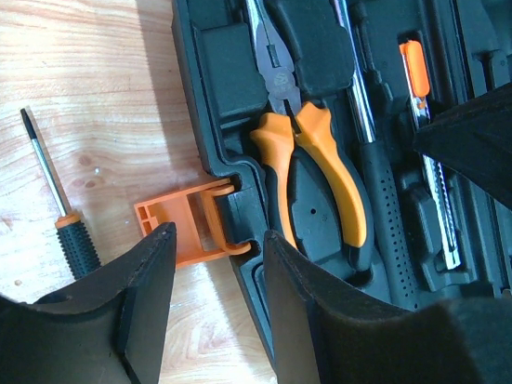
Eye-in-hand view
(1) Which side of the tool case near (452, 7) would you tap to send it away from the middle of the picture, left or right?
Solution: left
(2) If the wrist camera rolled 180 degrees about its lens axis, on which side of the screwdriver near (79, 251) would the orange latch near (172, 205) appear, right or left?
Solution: left
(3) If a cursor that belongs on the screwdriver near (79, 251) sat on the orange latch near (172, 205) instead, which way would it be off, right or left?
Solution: right
